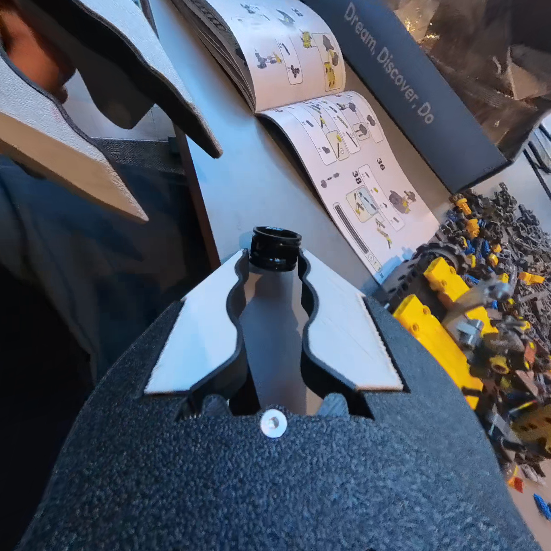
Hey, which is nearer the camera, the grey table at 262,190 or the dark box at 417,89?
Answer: the grey table
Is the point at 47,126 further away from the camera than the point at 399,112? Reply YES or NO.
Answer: NO
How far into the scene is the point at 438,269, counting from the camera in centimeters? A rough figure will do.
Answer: 17 cm
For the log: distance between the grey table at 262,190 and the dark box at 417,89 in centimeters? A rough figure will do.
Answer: 22 cm
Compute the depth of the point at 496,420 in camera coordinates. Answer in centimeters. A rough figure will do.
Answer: 14 cm
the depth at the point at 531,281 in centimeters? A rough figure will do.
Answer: 28 cm
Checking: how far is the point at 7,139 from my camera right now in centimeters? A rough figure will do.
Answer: 7 cm
